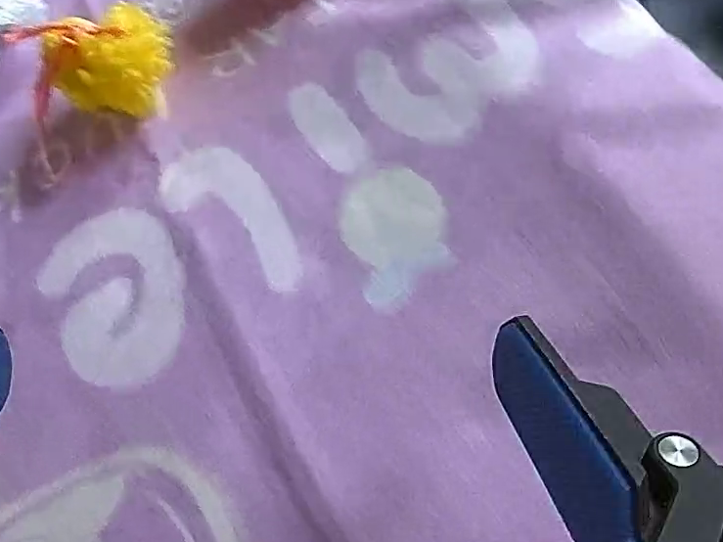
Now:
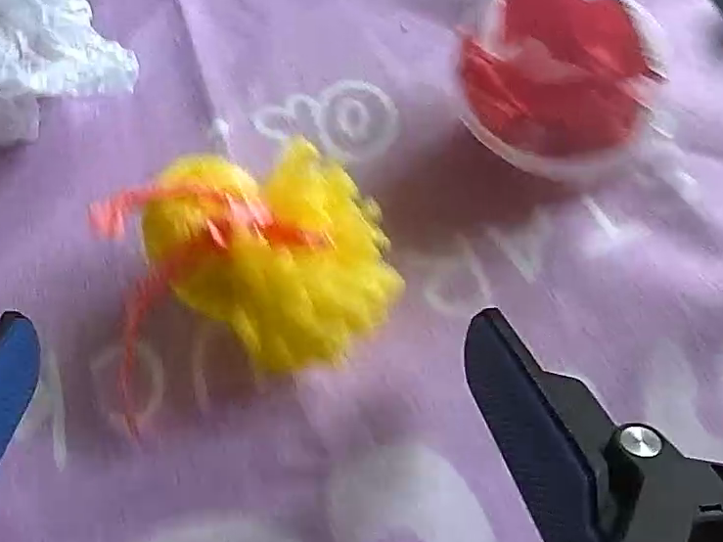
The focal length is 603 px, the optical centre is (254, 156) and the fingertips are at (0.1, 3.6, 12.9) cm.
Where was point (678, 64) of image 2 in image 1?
out of view
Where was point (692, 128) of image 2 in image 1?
out of view
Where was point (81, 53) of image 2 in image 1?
[12, 5]
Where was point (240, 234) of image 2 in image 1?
[80, 36]
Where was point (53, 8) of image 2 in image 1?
out of view
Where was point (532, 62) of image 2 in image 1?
out of view
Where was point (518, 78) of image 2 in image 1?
out of view
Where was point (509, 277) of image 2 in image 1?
[263, 49]
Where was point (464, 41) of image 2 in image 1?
out of view
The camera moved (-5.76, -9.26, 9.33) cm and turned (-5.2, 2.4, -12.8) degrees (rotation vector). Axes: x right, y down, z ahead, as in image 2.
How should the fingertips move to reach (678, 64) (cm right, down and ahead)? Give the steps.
Same point in image 1: out of view, so can't triangulate
Estimated depth ≈ 15.2 cm
Right of the camera ≈ 13.2 cm
Down from the camera ≈ -2.9 cm
From the fingertips = (right, down, depth) - fingertips = (13.2, -2.9, 15.2) - (0.1, 3.6, 12.9) = (13.1, -6.5, 2.3) cm
Between the fingers? no
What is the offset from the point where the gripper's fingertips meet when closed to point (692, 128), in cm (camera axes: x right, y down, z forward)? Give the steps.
Same point in image 1: out of view, so can't triangulate
Estimated depth ≈ 14.0 cm
Right of the camera ≈ 12.6 cm
Down from the camera ≈ -0.8 cm
From the fingertips = (right, down, depth) - fingertips = (12.6, -0.8, 14.0) - (0.1, 3.6, 12.9) = (12.5, -4.4, 1.1) cm
Between the fingers? no
